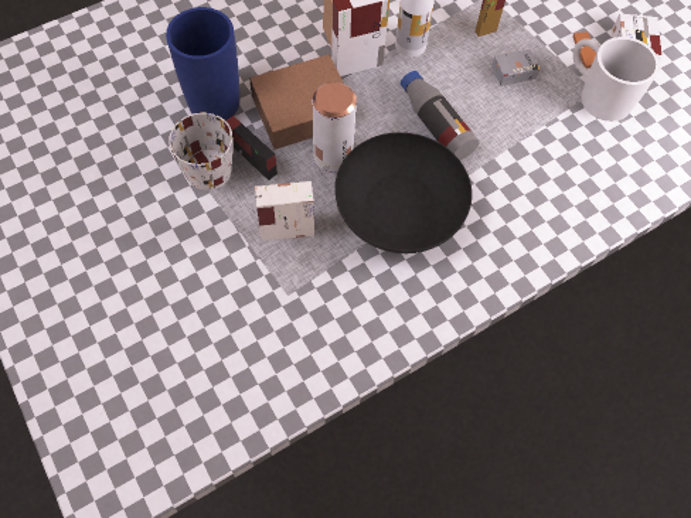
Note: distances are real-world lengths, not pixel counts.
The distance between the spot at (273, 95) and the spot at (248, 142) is 86 mm.
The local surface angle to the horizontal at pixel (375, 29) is 90 degrees.
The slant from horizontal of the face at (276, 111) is 0 degrees.
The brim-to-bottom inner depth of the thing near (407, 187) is 40 mm.
